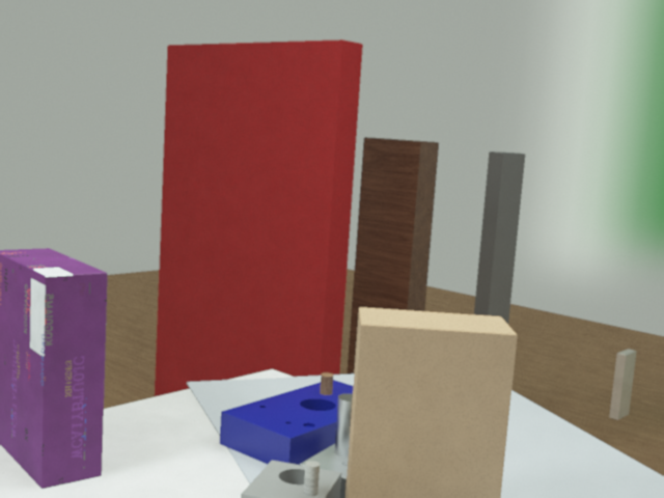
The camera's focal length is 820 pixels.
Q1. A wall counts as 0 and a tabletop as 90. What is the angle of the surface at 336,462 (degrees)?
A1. 90°.

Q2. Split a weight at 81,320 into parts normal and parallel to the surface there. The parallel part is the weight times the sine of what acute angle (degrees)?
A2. 90°.

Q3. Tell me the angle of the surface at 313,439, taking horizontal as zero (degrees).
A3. 90°.

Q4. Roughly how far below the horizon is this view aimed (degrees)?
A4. 8°.

